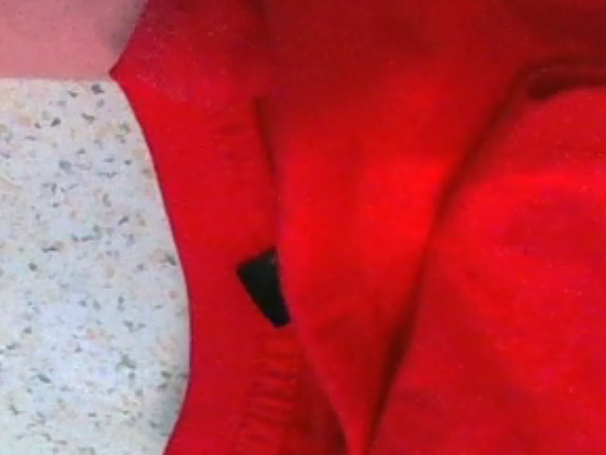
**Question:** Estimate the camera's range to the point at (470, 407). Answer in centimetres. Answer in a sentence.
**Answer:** From where the picture was taken, the point at (470, 407) is about 16.3 cm away.

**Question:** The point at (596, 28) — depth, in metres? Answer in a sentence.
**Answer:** The distance between the lens and the point at (596, 28) is 0.142 m.

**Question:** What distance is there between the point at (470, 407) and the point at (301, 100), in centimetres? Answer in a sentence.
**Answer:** A straight line from the point at (470, 407) to the point at (301, 100) would be 6.8 cm long.

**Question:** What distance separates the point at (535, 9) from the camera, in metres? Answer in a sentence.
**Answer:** The z-distance from the camera to the point at (535, 9) is 0.142 m.

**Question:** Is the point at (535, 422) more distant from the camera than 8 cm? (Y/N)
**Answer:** Y

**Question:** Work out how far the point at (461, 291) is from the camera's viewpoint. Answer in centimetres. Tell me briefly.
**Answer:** The depth of the point at (461, 291) is 15.9 cm.

